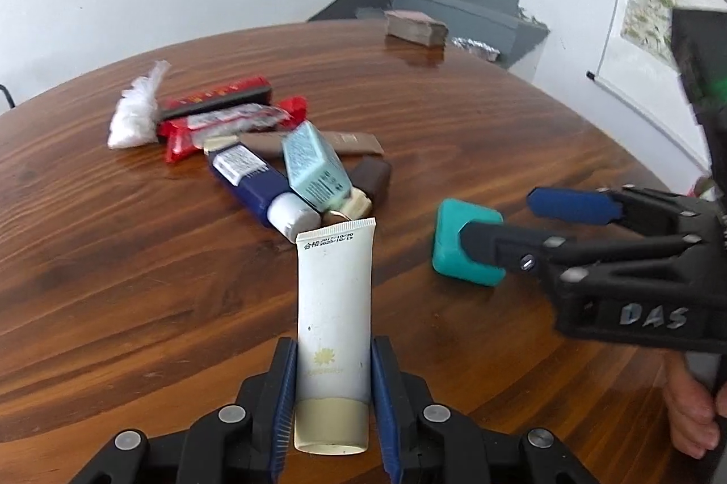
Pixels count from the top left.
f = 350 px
If the white plastic bag @ 134,119 were pushed directly toward the centre of the photo, which way would it move in the image, right or left?
Answer:
right
When painting this scene from back to front, would the white cap @ 294,216 be painted before the white cosmetic tube?
Answer:
yes
If the camera's view of one object were obstructed by the other after lining them up, which would be getting obstructed, the white cosmetic tube or the white cap @ 294,216?
Answer:
the white cap
